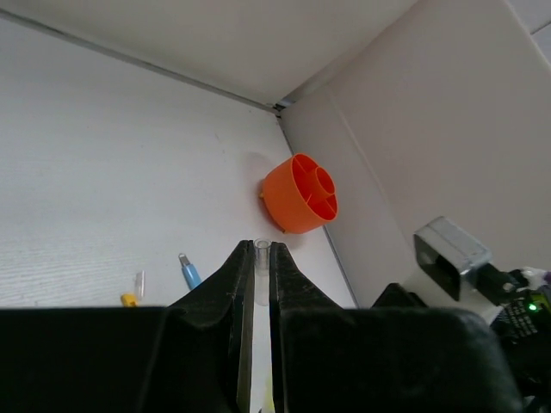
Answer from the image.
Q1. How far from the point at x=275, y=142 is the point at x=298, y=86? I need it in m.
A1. 0.180m

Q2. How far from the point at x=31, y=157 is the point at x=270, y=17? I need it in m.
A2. 0.463m

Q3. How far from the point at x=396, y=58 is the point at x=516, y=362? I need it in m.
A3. 0.736m

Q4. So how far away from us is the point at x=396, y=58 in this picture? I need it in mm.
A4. 790mm

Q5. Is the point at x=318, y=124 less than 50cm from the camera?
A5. no

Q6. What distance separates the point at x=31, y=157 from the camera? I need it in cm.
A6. 36.8cm

